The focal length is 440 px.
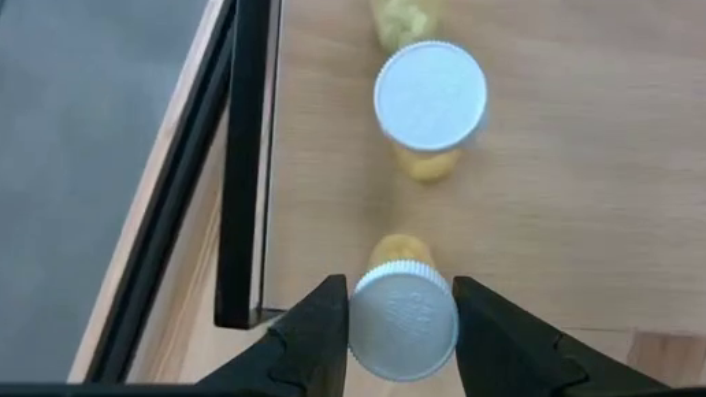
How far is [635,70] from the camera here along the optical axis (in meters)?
0.151

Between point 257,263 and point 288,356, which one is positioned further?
point 257,263

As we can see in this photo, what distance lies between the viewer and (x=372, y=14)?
167 mm

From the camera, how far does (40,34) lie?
133.9 cm

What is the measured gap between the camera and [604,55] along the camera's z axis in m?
0.154

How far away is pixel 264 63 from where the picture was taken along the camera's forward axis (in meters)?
0.162

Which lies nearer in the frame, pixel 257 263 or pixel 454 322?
pixel 454 322

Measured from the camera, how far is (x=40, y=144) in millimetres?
1312

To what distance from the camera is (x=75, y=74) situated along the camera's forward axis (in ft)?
4.303

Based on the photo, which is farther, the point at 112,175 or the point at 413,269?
the point at 112,175

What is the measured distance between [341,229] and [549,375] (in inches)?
4.23

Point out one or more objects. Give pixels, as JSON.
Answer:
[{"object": "yellow medicine bottle", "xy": [401, 258]}]

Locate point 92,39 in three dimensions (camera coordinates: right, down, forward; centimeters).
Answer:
(-75.1, -45.9, 131.5)

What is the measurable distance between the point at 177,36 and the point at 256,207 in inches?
51.02

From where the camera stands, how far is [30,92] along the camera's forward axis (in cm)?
132.9

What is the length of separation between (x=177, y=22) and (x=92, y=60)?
27.5cm

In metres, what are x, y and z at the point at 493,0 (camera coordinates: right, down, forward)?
(0.051, -0.072, 0.162)

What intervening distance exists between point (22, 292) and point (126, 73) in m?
0.698
